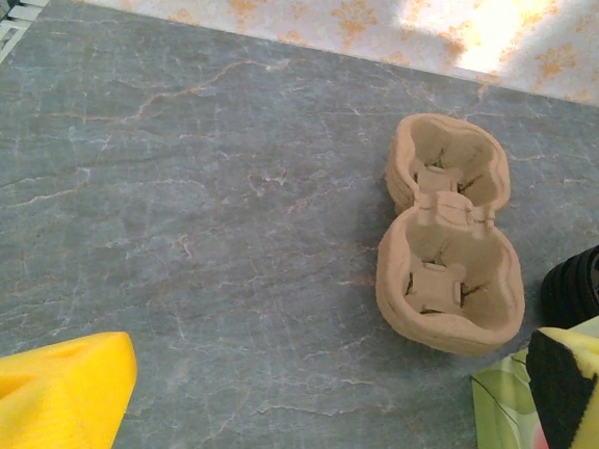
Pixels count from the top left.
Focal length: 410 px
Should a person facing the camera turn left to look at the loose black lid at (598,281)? Yes.
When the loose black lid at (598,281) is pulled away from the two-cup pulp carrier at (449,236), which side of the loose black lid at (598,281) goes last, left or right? Left.
